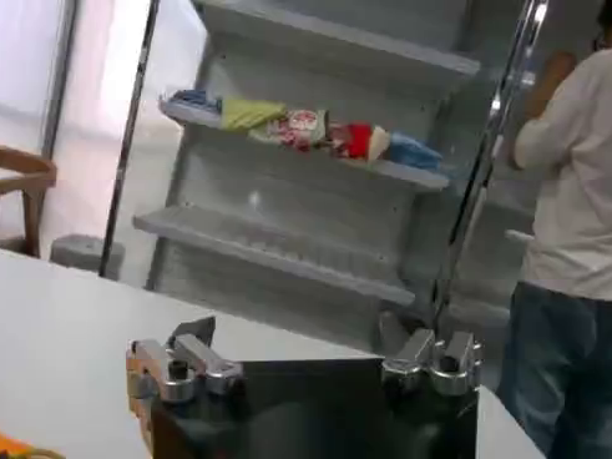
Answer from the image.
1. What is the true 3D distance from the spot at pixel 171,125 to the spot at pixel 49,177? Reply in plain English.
The spot at pixel 49,177 lies at a distance from the spot at pixel 171,125 of about 0.53 meters.
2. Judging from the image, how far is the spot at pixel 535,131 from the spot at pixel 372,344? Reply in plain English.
Between the spot at pixel 535,131 and the spot at pixel 372,344, the distance is 0.94 meters.
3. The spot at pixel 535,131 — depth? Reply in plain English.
The range from the camera to the spot at pixel 535,131 is 1.06 meters.
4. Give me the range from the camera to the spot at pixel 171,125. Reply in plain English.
From the lens, the spot at pixel 171,125 is about 1.43 meters away.
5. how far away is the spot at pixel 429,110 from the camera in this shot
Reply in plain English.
Measured from the camera, the spot at pixel 429,110 is 1.54 meters away.
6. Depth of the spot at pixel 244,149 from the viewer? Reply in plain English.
The z-distance from the camera to the spot at pixel 244,149 is 1.58 meters.
